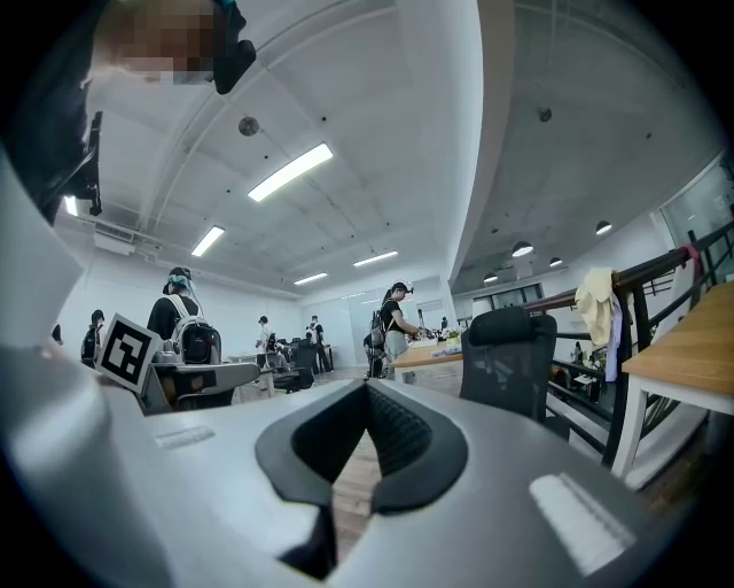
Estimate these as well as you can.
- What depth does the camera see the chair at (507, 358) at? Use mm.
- 672 mm
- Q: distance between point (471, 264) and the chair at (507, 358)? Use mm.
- 6038 mm
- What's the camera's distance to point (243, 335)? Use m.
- 4.483 m
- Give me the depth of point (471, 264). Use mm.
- 5655 mm
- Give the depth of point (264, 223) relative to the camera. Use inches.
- 141.1 in
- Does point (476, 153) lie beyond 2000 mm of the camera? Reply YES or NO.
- NO
